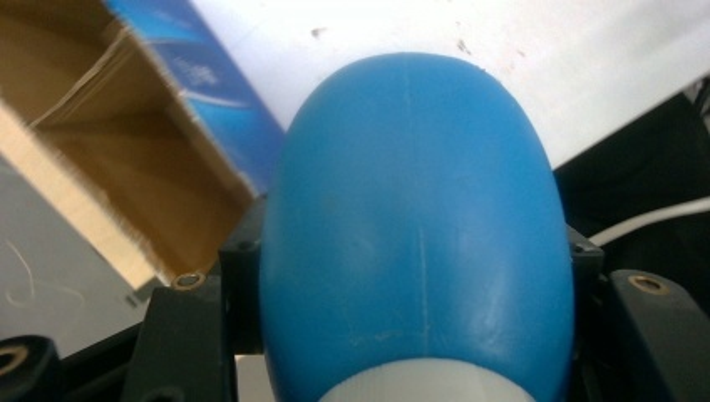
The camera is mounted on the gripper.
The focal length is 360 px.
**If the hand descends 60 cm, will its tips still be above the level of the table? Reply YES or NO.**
NO

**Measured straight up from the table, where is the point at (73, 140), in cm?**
Roughly 14.2 cm

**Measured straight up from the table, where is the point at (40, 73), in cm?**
Roughly 11.8 cm

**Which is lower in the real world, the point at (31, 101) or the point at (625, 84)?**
The point at (625, 84)

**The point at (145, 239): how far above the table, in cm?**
Roughly 15.5 cm

